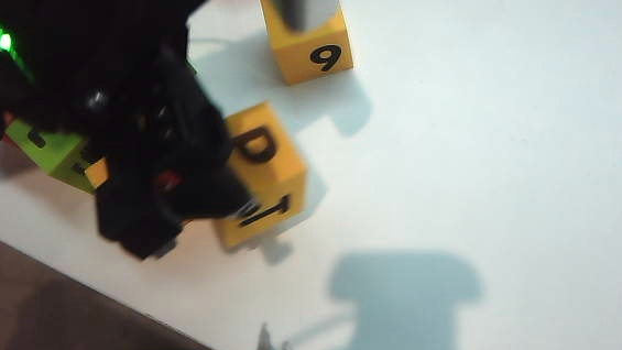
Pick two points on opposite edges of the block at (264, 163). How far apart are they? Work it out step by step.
True size ≈ 7.3 cm
Edge pixels: (258, 233), (270, 108)
Size in pixels = √((270 - 258)² + (233 - 108)²) = 126 px
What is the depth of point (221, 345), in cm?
31.8
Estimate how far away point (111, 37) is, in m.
0.173
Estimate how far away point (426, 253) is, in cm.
31.6
